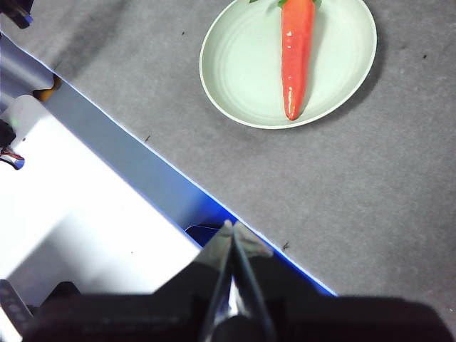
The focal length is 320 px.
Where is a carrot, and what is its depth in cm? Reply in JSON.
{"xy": [297, 53], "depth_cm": 34.9}
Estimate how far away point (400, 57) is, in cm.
34.8
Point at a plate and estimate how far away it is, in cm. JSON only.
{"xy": [242, 64], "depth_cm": 40.1}
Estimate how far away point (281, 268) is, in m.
0.093
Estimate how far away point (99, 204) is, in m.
0.425
